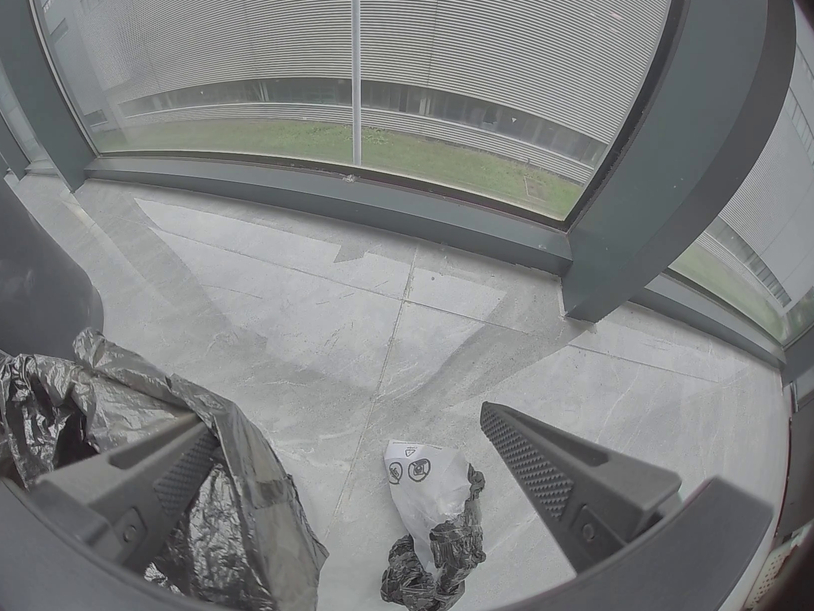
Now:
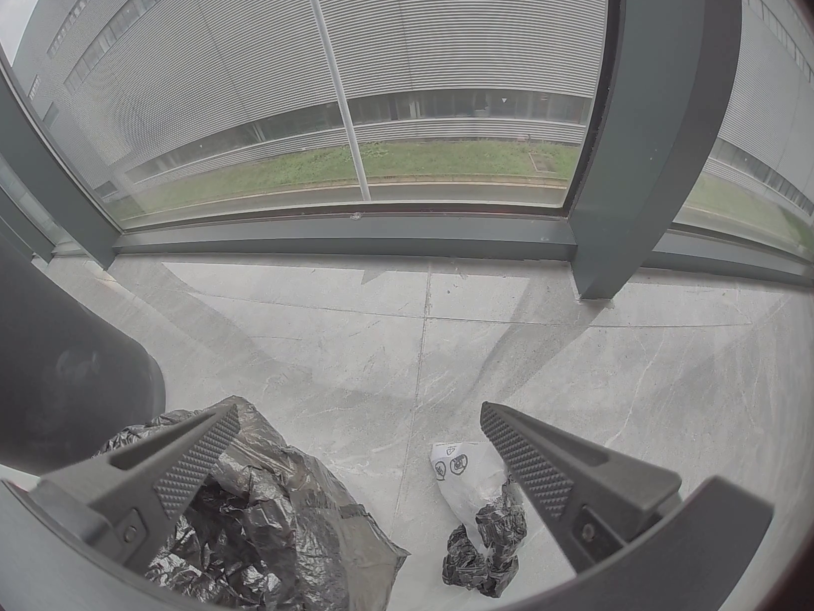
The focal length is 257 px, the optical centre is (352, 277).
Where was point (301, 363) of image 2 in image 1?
[256, 324]
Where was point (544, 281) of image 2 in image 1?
[532, 290]
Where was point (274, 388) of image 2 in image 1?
[221, 347]
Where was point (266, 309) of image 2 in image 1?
[229, 259]
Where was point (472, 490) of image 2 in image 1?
[430, 501]
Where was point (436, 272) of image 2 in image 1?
[423, 255]
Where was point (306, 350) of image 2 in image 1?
[264, 311]
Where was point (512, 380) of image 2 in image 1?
[485, 385]
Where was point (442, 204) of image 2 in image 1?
[443, 187]
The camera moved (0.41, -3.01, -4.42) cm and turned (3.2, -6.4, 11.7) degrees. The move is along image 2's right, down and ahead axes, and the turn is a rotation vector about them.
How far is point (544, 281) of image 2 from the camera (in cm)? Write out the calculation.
Match in image 1: (532, 290)
Lens distortion: too large to triangulate
Depth by eye ≈ 37.4 cm
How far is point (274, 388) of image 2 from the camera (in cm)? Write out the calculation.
Match in image 1: (221, 347)
Lens distortion: too large to triangulate
Depth by eye ≈ 37.0 cm
